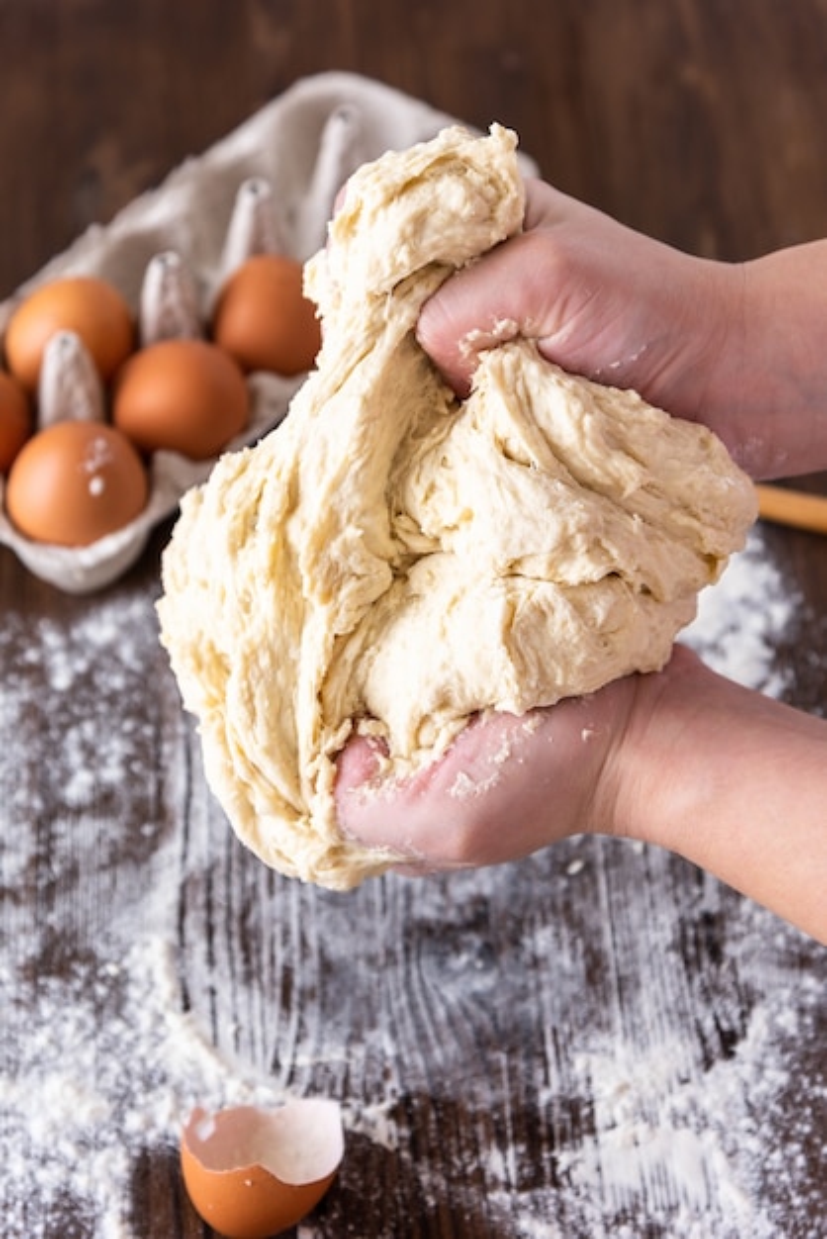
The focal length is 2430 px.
Quick check: the broken egg shell half at (260, 1164) wider than 0.8 inches? True or false? true
